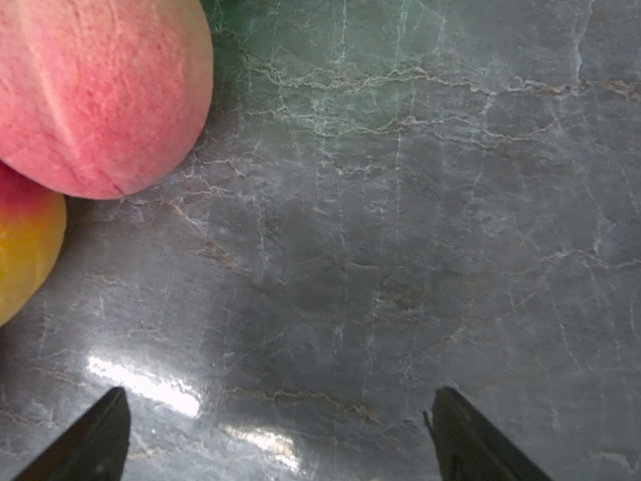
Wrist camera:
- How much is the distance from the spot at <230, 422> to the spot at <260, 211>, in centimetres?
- roughly 7.7cm
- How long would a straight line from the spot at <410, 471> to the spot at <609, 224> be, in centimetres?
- roughly 11.4cm
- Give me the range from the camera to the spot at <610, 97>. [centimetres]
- roughly 14.8cm
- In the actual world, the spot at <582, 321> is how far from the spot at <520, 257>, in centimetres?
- roughly 3.0cm
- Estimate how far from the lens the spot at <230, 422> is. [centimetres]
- roughly 13.4cm
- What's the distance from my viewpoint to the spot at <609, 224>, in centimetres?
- roughly 14.6cm
